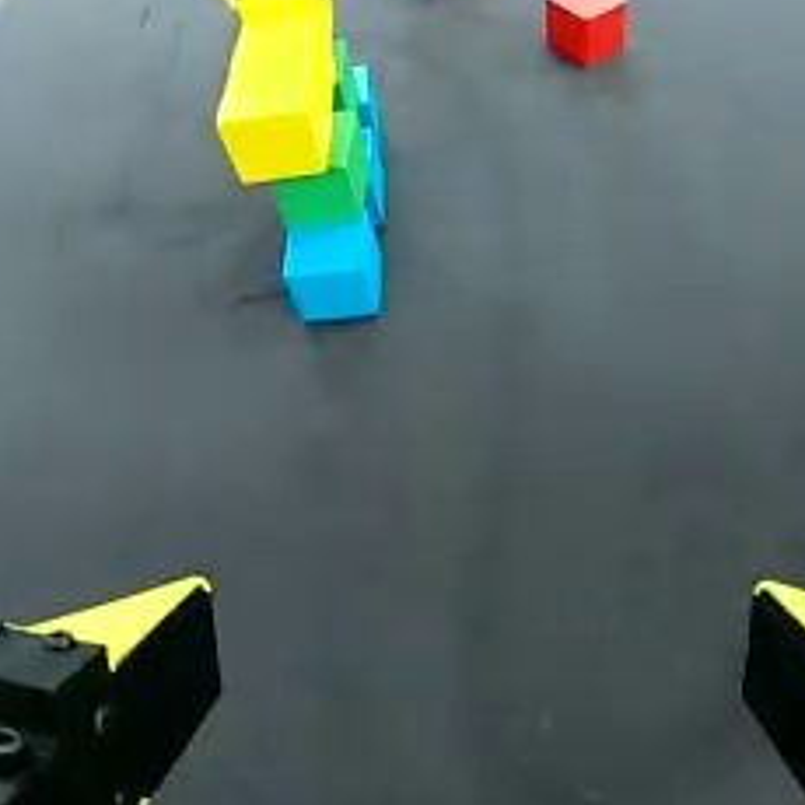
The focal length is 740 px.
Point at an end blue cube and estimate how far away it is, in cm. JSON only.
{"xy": [330, 264], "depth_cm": 26.1}
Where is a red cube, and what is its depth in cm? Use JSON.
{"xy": [589, 19], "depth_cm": 33.5}
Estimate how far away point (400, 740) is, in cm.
19.8
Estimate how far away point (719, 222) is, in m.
0.30
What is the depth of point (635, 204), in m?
0.31
